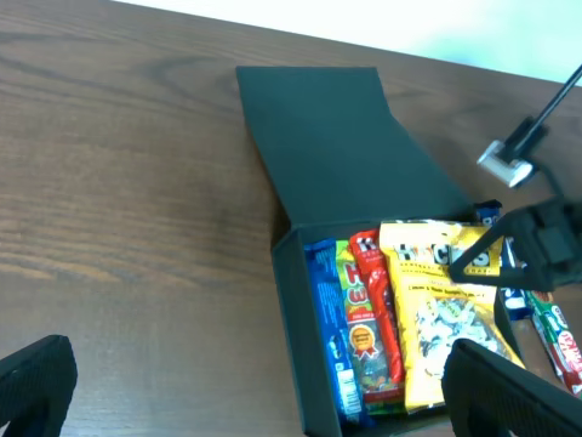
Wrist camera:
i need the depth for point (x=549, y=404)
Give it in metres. I'd estimate 0.07 m.
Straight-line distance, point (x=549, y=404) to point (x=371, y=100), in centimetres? 51 cm
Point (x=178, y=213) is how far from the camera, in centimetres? The camera is 41 cm from point (x=178, y=213).
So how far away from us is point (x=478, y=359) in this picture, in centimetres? 9 cm or so.
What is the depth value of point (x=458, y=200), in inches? 17 in.
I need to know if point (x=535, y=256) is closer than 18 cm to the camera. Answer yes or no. no
